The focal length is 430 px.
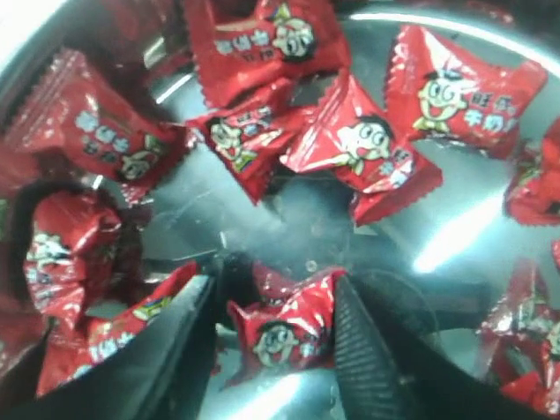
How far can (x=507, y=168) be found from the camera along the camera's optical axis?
122 millimetres

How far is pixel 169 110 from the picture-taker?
125 mm

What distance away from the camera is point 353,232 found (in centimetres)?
12.8

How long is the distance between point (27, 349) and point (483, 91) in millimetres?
141

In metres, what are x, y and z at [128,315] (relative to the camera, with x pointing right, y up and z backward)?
(-0.039, -0.027, -0.115)

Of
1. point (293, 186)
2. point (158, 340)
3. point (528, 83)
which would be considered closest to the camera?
point (158, 340)

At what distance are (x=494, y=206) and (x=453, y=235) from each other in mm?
14

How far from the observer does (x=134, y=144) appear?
11.3 centimetres

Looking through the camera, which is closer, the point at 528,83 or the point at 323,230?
the point at 528,83

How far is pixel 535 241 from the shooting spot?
0.407ft

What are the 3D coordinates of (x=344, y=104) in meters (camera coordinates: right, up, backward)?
(0.016, 0.027, -0.108)

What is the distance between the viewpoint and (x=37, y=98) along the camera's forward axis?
0.10m

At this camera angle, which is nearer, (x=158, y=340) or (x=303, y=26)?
(x=158, y=340)

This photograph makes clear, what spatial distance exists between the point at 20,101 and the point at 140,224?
0.05 metres

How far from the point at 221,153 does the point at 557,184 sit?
0.275ft

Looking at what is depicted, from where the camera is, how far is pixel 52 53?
97mm

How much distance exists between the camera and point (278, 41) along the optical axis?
10.5cm

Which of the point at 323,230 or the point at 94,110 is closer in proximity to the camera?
the point at 94,110

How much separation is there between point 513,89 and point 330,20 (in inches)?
1.87

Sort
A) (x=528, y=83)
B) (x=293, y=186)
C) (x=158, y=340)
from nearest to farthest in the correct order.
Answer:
(x=158, y=340) < (x=528, y=83) < (x=293, y=186)

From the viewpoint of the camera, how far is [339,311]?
0.11 meters

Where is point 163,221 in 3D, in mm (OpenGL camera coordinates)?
(-35, -4, -131)

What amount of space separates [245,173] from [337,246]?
0.119 feet
